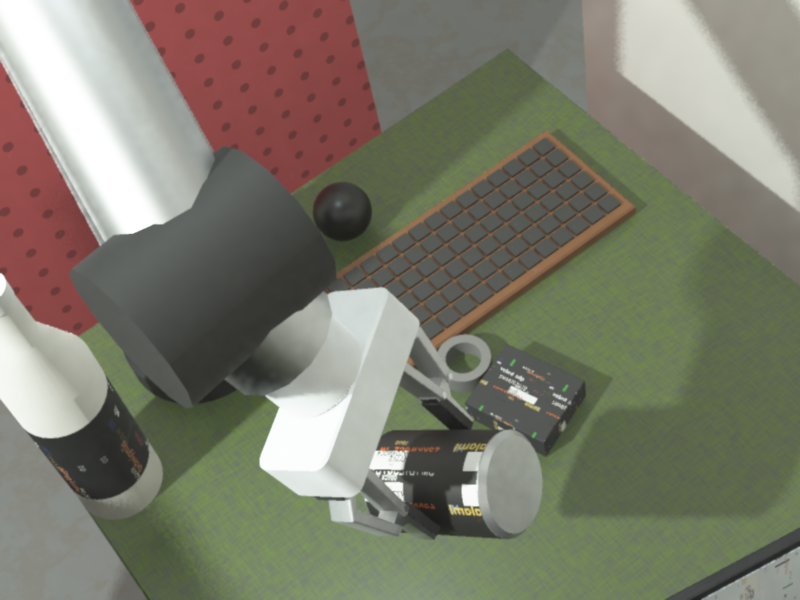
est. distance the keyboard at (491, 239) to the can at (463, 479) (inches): 15.9
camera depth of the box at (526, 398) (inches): 45.4
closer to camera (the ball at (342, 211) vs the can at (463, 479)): can
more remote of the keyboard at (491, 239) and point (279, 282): keyboard at (491, 239)
